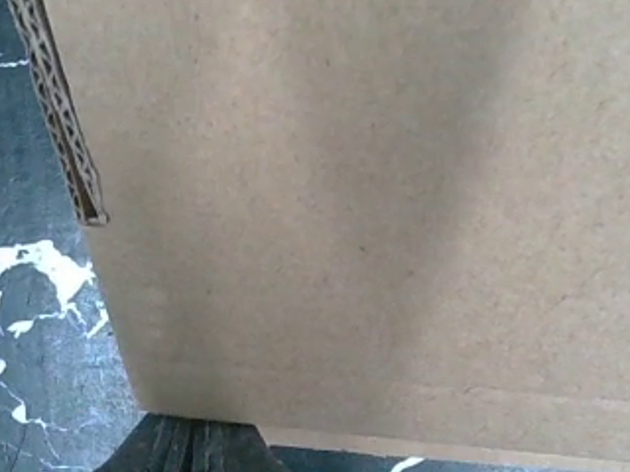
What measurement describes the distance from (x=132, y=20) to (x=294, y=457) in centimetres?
10.0

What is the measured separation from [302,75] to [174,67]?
0.014 metres

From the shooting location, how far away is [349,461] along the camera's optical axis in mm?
153

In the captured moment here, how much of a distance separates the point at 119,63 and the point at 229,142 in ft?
0.051

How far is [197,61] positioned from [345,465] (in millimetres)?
96

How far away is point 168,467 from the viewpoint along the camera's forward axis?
0.367 ft

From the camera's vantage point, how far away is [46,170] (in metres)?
0.156

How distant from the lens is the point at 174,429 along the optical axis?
126 mm

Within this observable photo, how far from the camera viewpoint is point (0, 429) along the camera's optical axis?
0.154 m

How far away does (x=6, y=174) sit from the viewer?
0.510 feet

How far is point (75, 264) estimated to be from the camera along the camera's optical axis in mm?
155

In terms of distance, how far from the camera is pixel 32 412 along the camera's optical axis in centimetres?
15.4

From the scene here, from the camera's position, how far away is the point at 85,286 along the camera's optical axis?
0.507 feet

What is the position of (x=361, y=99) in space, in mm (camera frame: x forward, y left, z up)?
(87, -5, 15)

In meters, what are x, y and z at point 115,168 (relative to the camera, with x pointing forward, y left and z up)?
(0.093, 0.024, 0.008)

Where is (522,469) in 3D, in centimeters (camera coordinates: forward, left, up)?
(15.2, -4.1, -4.6)
